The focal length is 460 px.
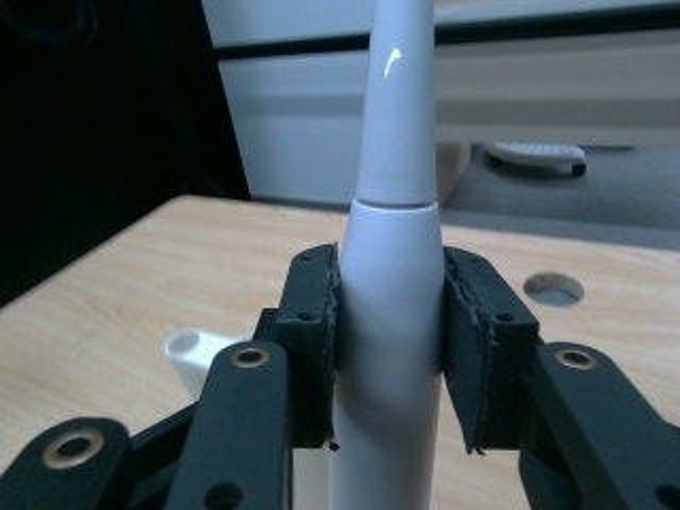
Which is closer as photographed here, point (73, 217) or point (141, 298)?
point (141, 298)

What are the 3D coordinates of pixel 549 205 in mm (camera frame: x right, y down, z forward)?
(744, -177, 1624)

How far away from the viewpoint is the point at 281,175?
1.729 m

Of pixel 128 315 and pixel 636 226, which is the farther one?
pixel 636 226

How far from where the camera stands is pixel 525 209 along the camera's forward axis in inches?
64.20

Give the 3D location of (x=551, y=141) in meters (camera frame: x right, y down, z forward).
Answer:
(0.604, -0.325, 1.303)

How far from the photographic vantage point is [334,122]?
151.5 cm

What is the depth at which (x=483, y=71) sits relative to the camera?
128.8cm

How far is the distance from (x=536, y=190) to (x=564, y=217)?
219 millimetres

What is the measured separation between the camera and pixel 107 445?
57 millimetres

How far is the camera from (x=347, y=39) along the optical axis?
113.0 cm

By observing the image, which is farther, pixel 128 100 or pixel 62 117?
pixel 128 100

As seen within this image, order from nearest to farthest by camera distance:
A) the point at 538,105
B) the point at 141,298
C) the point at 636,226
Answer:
the point at 141,298, the point at 538,105, the point at 636,226

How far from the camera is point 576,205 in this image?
1.592m

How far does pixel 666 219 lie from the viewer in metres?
1.437

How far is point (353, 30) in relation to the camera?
1183 mm

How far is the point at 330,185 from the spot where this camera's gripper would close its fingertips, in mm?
1549

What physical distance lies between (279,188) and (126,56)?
0.653 metres

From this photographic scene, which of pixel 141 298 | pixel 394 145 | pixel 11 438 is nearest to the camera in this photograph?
pixel 394 145

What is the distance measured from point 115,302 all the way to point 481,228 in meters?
1.305

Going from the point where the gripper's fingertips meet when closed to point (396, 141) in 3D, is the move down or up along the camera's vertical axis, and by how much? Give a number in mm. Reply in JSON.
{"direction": "up", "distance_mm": 28}

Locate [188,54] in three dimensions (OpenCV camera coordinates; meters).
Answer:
(-0.463, -0.613, 1.412)

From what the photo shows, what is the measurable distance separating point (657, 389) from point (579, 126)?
1135 mm

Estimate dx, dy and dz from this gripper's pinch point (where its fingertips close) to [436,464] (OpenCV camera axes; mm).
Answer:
(50, 125, 175)

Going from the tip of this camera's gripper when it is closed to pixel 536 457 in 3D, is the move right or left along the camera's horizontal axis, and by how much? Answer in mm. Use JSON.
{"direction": "right", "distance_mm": 20}

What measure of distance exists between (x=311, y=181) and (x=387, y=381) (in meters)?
1.615

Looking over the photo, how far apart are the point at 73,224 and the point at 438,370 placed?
4.937ft
